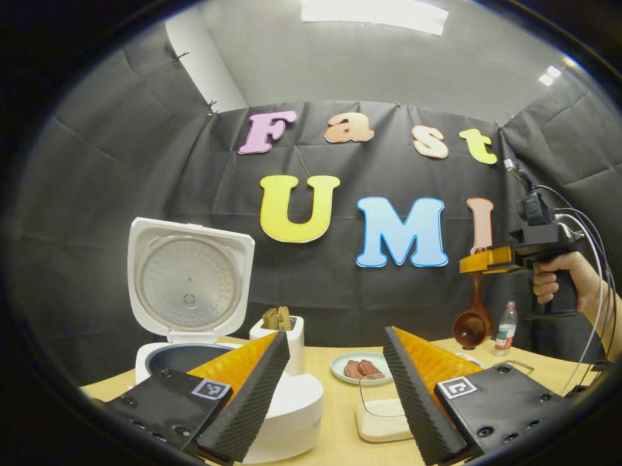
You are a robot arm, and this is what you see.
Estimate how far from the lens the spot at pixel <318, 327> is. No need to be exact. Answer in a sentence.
I'd estimate 814 mm.
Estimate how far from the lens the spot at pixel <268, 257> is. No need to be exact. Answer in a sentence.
I'd estimate 900 mm.
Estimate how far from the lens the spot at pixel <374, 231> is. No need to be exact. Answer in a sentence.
I'd estimate 855 mm.
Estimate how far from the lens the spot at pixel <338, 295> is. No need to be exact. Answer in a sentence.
I'd estimate 830 mm.
